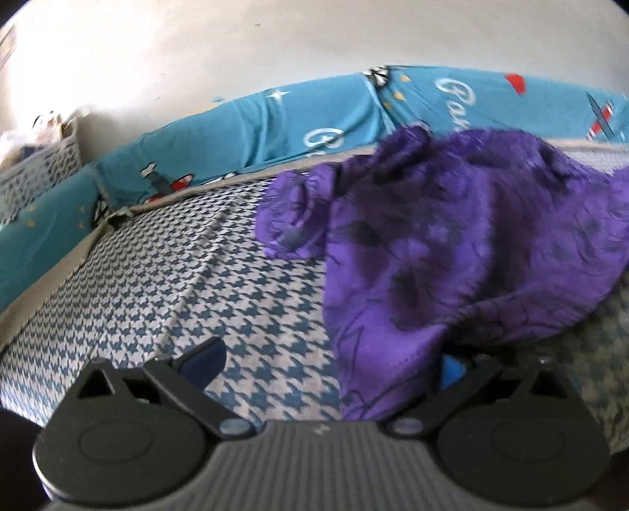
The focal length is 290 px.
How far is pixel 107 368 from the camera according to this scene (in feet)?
0.24

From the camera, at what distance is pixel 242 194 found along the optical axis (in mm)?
472

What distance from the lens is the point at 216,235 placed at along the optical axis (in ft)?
1.29

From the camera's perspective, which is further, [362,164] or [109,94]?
[109,94]

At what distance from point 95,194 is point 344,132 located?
59.9 centimetres

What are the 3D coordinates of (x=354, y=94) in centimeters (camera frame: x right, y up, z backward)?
(6.1, 34.2, -49.7)

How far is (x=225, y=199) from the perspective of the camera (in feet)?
1.62

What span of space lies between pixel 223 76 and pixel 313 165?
33.5cm

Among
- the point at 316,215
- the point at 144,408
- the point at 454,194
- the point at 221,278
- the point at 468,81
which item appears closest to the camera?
the point at 144,408

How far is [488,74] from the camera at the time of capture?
18.04 inches

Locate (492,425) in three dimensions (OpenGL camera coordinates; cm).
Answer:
(3.9, -3.6, -5.3)

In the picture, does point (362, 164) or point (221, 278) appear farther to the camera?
point (362, 164)

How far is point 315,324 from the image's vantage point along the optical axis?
228mm

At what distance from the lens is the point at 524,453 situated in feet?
0.14

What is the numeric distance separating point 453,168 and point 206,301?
0.39 m

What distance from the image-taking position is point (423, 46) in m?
0.50

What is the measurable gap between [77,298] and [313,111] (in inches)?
20.80

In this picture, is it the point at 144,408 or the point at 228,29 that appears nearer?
the point at 144,408

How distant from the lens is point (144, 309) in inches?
11.18

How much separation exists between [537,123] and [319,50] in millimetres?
517

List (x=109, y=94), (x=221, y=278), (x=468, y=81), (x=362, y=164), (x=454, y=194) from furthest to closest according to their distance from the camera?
(x=109, y=94), (x=468, y=81), (x=362, y=164), (x=454, y=194), (x=221, y=278)

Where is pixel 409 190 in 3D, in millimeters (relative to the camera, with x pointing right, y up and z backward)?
(107, 99, -343)

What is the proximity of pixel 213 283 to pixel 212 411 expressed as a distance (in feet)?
0.83
